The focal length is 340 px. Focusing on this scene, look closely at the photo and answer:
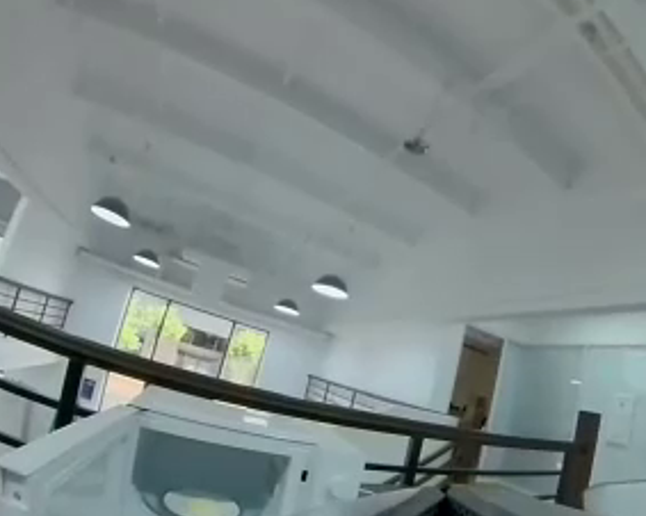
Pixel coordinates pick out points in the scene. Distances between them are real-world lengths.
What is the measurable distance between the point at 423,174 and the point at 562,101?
1.880 meters

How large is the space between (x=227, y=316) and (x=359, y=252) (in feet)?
9.320

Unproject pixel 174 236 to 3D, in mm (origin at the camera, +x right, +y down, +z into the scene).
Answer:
(-2925, -458, 7134)

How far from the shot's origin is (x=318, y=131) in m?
4.289

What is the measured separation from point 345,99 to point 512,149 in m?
1.845

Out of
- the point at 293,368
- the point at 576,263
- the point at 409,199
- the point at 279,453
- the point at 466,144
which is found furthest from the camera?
the point at 293,368

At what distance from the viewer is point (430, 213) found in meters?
4.942

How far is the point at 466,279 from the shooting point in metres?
4.066

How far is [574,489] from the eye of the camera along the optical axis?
173.7 cm

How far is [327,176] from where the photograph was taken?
510.6 cm

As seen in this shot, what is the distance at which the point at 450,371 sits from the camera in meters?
4.522

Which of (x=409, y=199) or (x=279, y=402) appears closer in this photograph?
(x=279, y=402)

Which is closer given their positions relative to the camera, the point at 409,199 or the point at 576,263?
the point at 576,263

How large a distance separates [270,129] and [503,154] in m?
2.863

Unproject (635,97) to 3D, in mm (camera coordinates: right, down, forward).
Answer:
(2151, -1333, 1789)

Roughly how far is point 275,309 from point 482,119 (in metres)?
5.341

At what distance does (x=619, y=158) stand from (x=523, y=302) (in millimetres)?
1806

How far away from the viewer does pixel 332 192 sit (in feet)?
17.262

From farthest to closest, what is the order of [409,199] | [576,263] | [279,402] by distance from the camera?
[409,199], [576,263], [279,402]

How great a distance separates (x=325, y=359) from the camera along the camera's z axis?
6.882m

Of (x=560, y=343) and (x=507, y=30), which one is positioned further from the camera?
(x=560, y=343)

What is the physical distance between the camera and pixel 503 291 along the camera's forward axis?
3.435 m

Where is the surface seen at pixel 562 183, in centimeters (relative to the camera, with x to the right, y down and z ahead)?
(240.4, -87.3, 301.1)
